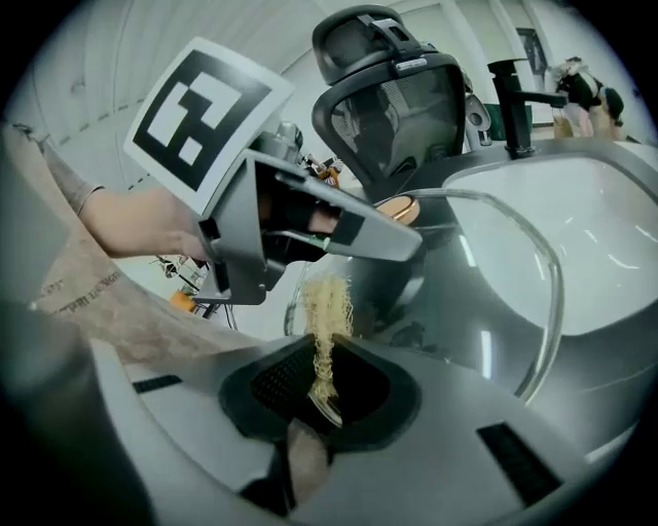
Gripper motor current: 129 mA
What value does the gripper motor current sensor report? The gripper motor current sensor reports 129 mA.
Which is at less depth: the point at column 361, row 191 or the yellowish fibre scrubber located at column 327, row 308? The yellowish fibre scrubber located at column 327, row 308.
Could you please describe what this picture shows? A wide-angle view shows a gripper holding a yellowish, stringy bundle near a white basin with a black faucet, while a person's arm and another device bearing a black-and-white marker are visible nearby, with an office chair in the background.
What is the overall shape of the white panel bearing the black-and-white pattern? Square with rounded corners
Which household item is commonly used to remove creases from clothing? A clothes iron
